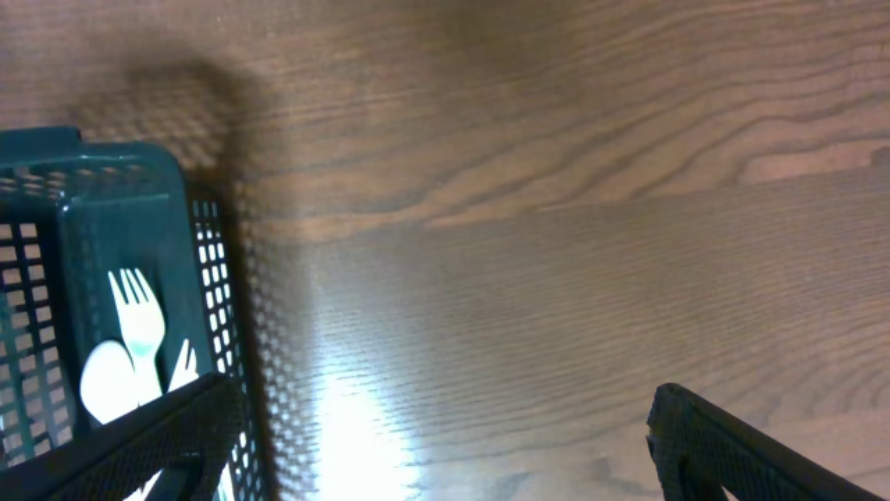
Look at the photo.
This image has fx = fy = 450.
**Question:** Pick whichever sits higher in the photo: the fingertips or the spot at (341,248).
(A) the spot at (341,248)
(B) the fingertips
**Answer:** (A) the spot at (341,248)

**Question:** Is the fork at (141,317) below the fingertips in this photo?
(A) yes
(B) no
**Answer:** (B) no

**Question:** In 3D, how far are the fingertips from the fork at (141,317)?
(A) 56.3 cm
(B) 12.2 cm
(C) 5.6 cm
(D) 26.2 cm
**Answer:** (D) 26.2 cm

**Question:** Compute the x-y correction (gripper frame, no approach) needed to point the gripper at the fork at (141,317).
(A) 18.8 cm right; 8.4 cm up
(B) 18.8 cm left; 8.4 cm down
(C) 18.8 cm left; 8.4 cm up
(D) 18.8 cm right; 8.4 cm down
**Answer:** (B) 18.8 cm left; 8.4 cm down

